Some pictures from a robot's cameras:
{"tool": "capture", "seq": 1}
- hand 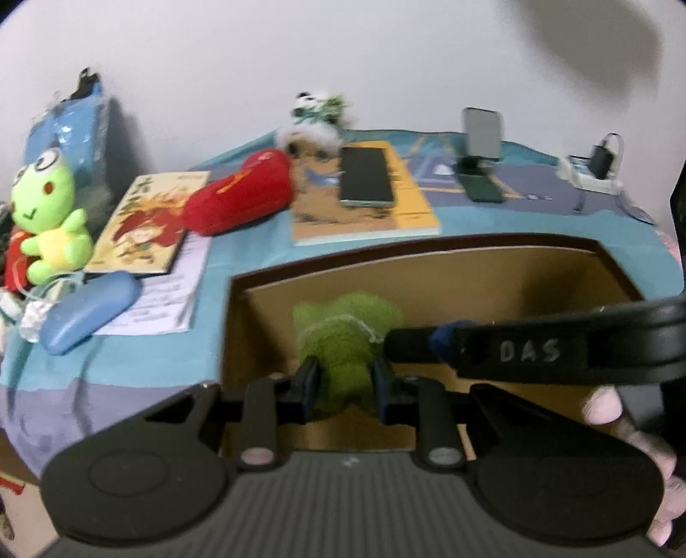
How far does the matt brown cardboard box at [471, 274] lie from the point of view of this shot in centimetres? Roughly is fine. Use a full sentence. Relative to the camera, the matt brown cardboard box at [471, 274] sits at a depth of 24 centimetres.
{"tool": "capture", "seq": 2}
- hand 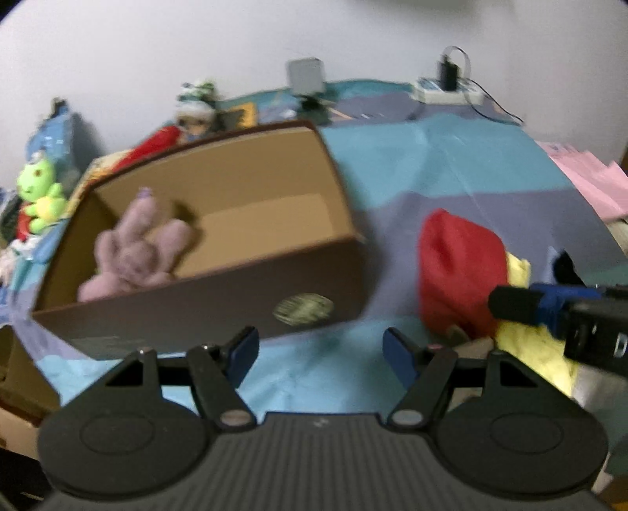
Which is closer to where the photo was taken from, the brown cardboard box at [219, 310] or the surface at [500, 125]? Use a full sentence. Of the brown cardboard box at [219, 310] and the surface at [500, 125], the one in front from the camera's view is the brown cardboard box at [219, 310].
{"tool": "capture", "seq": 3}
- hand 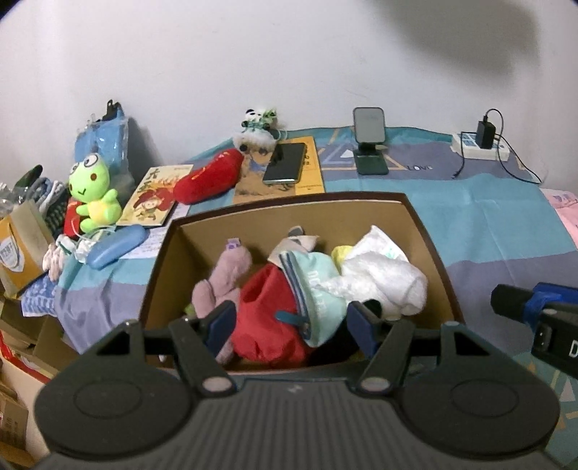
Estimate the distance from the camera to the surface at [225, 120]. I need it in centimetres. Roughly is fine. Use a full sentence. From the viewpoint of this photo, the surface at [225, 120] is 63 centimetres away.
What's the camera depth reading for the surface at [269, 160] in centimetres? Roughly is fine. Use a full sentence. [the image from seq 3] Looking through the camera, the surface at [269, 160] is about 60 centimetres away.
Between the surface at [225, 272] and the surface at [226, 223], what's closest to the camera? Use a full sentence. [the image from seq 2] Measured from the camera, the closer of the surface at [225, 272] and the surface at [226, 223] is the surface at [225, 272].
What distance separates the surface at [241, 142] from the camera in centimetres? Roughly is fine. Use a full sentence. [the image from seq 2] The range from the camera to the surface at [241, 142] is 32 centimetres.
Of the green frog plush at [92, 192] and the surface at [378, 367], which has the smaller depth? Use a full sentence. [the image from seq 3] Comparing the green frog plush at [92, 192] with the surface at [378, 367], the nearer to the camera is the surface at [378, 367].
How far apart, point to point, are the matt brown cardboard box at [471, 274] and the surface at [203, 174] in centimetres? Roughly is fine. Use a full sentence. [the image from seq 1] Measured in 3D, the distance from the matt brown cardboard box at [471, 274] to the surface at [203, 174] is 41 centimetres.
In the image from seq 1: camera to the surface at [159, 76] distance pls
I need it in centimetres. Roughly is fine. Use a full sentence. The estimated depth of the surface at [159, 76] from the camera is 37 centimetres.
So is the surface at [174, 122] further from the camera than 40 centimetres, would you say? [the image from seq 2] yes
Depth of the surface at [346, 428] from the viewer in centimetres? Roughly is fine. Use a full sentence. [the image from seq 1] The estimated depth of the surface at [346, 428] from the camera is 23 centimetres.
